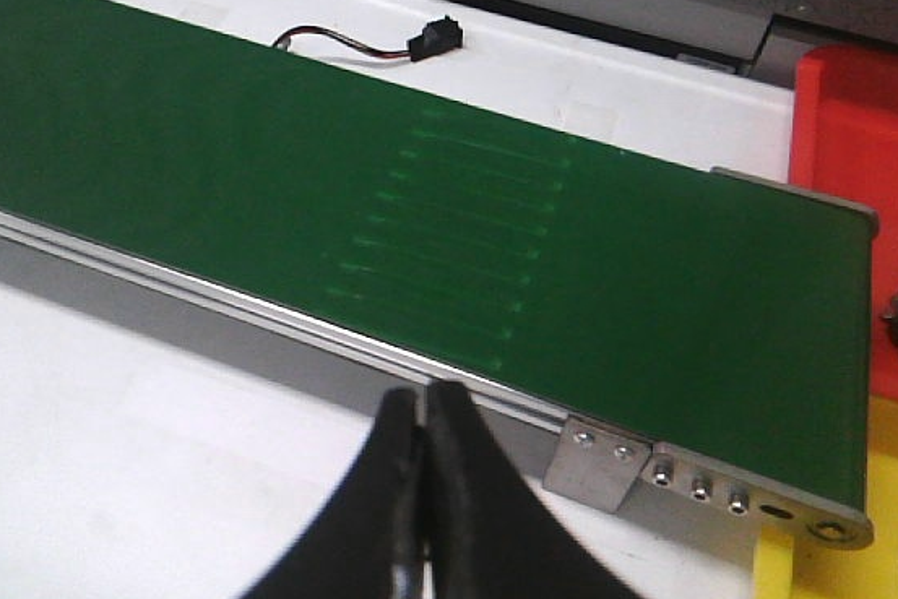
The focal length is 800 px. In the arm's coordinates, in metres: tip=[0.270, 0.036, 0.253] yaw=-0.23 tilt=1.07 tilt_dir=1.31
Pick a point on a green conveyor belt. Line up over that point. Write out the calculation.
Green conveyor belt: at (681, 305)
Spot straight below the gripper: below the image
Offset right in the image ≈ 0.115 m
Offset up in the image ≈ 0.147 m
Image right, in the arm's axes = (cos(yaw), sin(yaw)) = (cos(-0.23), sin(-0.23)) = (0.974, -0.228)
Image up, in the arm's axes = (-sin(yaw), cos(yaw)) = (0.228, 0.974)
Move = offset right * image right + offset up * image up = 0.115 * (0.974, -0.228) + 0.147 * (0.228, 0.974) = (0.146, 0.117) m
New position = tip + move = (0.270, 0.036) + (0.146, 0.117) = (0.416, 0.153) m
Distance to move = sqrt(0.146^2 + 0.117^2) = 0.187 m
Already lined up (within 0.02 m)? 0.187 >= 0.02, so no
